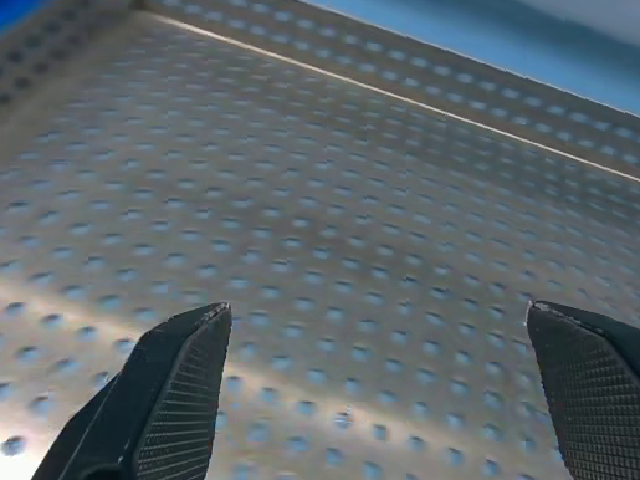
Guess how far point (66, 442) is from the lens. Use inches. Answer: 2.4
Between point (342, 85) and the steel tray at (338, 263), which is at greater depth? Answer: point (342, 85)
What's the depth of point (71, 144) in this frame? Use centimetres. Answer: 26.0
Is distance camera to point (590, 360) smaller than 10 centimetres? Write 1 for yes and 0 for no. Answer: 1
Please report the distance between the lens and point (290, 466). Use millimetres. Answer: 183
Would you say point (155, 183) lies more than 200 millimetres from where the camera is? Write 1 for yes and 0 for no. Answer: 1
